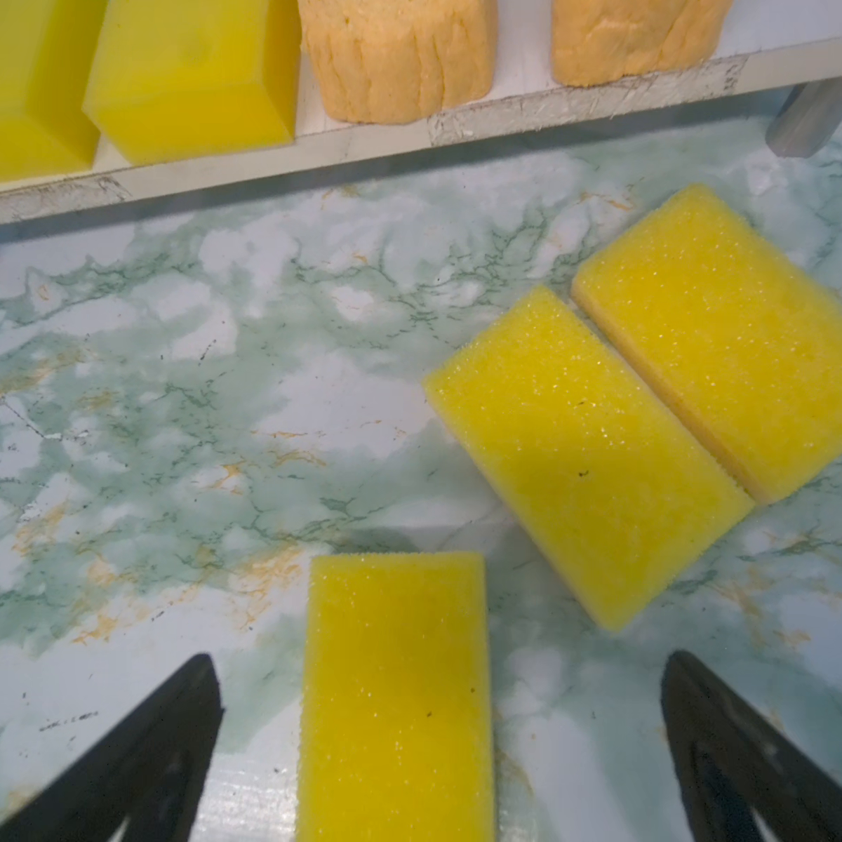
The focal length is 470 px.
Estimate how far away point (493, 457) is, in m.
0.188
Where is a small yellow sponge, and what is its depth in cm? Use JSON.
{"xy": [394, 758], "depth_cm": 16.5}
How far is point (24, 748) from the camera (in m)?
0.201
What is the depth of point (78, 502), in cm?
23.1
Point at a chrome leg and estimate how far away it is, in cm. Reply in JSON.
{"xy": [819, 103], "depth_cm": 20.0}
